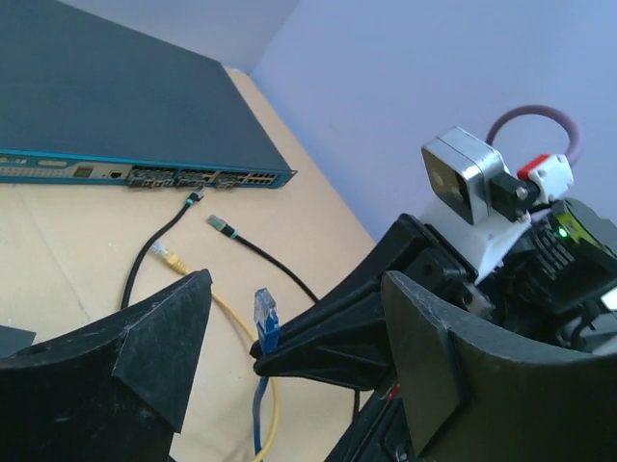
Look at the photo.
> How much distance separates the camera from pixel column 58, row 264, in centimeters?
33.9 centimeters
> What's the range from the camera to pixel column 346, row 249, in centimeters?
72.2 centimeters
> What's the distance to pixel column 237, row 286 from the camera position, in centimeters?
47.4 centimeters
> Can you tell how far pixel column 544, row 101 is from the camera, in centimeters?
64.0 centimeters
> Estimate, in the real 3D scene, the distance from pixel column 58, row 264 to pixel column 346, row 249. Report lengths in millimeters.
485 millimeters
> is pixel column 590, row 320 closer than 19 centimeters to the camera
no
